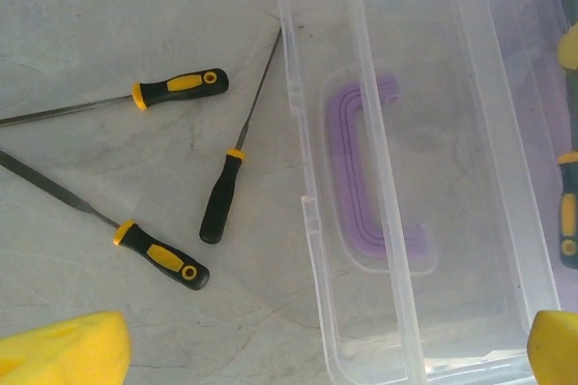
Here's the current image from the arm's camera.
[request] If the gripper wants to steer clear of the metal shaft at (244, 128), which way should it move laterally?
[reply] right
[request] Please state how far the metal shaft at (244, 128) has to travel left/right, up/down and forward/back, in directions relative to the camera, to get to the screwdriver at (220, 203). (Unit: centimeters) Count right and down and forward as positive.
[reply] [-1.0, 4.9, -2.8]
